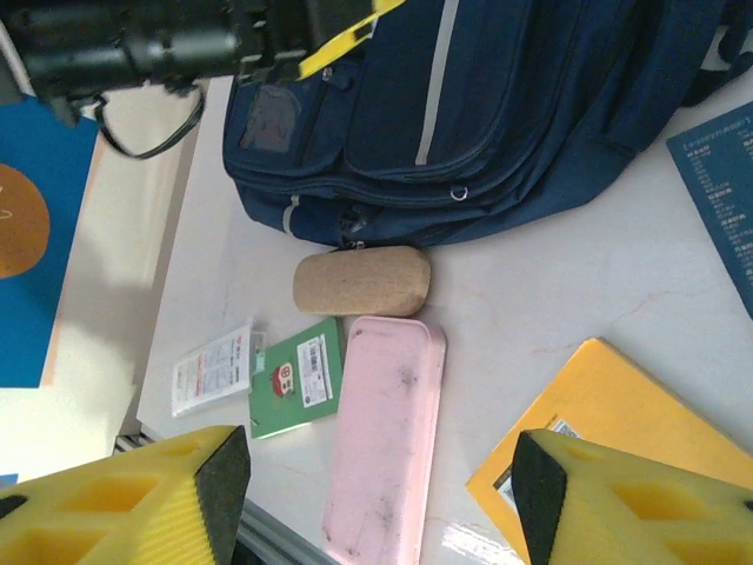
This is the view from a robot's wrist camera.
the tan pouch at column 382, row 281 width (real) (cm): 6
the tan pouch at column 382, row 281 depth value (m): 0.39
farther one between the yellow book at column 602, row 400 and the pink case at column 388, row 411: pink case
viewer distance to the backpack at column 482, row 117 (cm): 31
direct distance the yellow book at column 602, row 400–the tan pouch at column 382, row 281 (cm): 19
